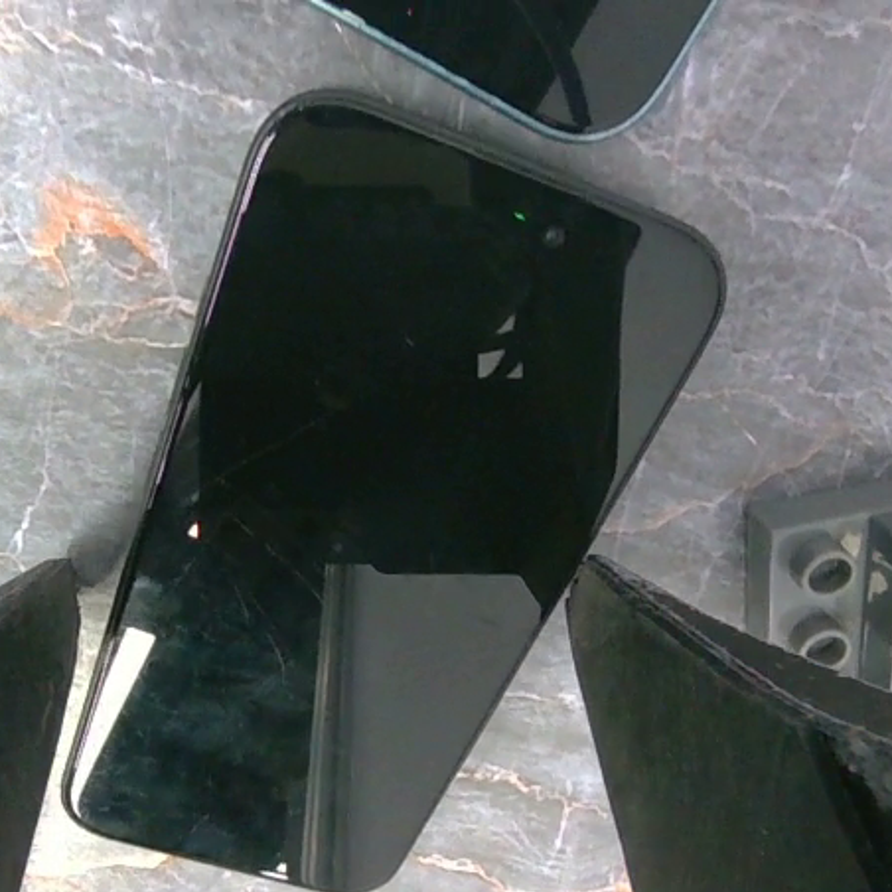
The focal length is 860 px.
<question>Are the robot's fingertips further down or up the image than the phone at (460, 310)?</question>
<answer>Down.</answer>
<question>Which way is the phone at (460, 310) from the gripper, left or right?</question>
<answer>Right.</answer>
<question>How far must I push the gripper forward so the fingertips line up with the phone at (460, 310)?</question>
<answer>Around 0.018 m.</answer>
